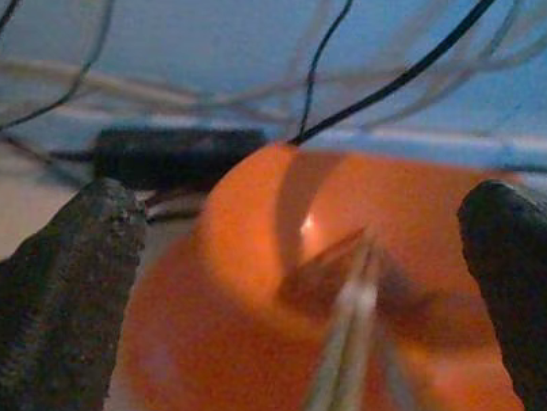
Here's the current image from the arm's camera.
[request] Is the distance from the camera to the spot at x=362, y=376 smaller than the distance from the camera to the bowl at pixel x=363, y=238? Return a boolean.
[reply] True
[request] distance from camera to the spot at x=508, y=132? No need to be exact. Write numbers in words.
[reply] Four hundred sixty-two millimetres
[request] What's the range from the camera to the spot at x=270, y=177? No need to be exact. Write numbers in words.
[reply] Three hundred thirty millimetres
